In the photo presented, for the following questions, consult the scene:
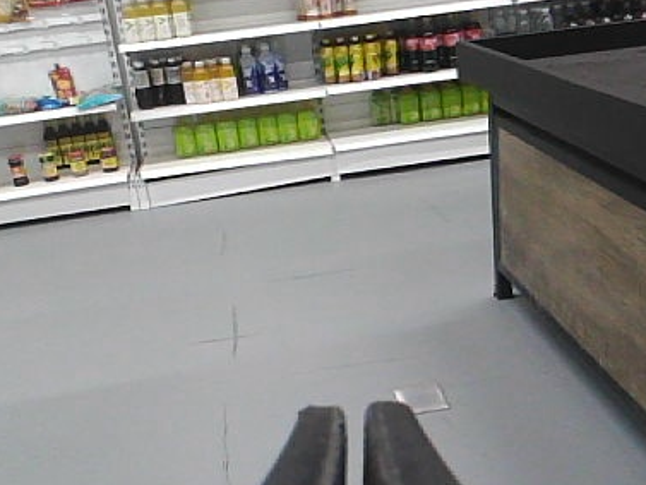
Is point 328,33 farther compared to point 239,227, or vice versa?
point 328,33

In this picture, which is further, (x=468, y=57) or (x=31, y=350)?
(x=31, y=350)

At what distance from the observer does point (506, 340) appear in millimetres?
2268

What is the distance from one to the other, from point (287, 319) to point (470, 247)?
77.3 centimetres

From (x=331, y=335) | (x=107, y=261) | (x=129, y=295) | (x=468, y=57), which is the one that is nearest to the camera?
(x=468, y=57)

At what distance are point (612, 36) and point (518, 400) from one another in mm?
1081

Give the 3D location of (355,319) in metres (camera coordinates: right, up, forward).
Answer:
(0.096, -0.231, 2.526)

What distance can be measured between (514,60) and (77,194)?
2.555 m

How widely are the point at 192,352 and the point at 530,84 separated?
4.023 ft

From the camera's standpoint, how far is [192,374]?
7.613 ft

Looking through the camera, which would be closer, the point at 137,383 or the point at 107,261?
the point at 137,383

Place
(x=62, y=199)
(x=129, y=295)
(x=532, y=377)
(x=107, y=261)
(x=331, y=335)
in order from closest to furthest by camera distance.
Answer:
1. (x=532, y=377)
2. (x=331, y=335)
3. (x=129, y=295)
4. (x=107, y=261)
5. (x=62, y=199)

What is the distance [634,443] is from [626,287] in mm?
353

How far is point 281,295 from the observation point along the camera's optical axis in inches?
109.09

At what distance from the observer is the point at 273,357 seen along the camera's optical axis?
235.1 cm

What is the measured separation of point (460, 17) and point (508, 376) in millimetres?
2549

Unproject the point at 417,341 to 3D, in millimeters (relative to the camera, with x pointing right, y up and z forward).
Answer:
(258, -275, 2328)

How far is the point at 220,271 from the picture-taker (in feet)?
10.061

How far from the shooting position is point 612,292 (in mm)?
1709

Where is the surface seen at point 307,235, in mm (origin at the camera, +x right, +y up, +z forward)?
(-62, 26, 3321)

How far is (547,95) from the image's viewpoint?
1717 mm

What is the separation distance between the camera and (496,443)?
1821mm

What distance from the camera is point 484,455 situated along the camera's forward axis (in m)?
1.780
